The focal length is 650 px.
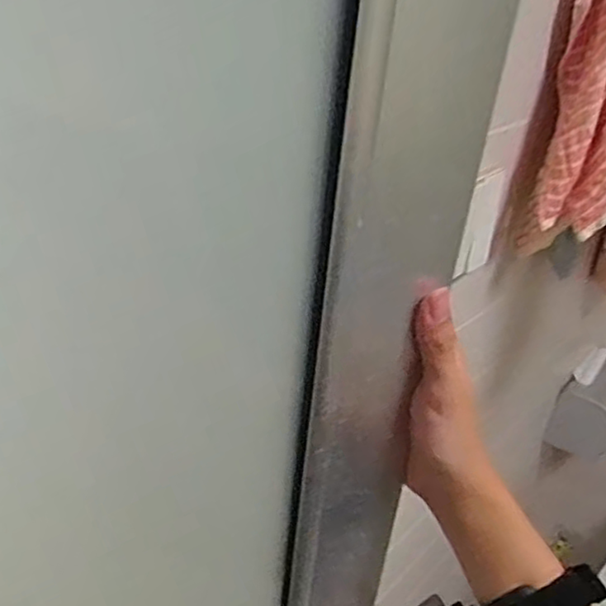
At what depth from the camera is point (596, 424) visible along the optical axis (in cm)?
127.4

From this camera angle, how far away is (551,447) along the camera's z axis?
56.21 inches

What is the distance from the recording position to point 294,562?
386 mm

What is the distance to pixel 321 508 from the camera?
37.4cm

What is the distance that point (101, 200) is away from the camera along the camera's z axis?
1.069 feet

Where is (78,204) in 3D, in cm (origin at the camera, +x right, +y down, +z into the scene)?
(-11.3, -4.6, 32.5)

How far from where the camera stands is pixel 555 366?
1.378 m

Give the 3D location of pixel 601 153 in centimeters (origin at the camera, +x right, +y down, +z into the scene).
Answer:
(25.9, -12.1, 63.6)

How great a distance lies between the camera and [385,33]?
27.2 centimetres

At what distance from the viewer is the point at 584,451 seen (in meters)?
1.342

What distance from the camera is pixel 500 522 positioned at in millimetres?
363

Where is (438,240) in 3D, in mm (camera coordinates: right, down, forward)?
(65, -26, 338)
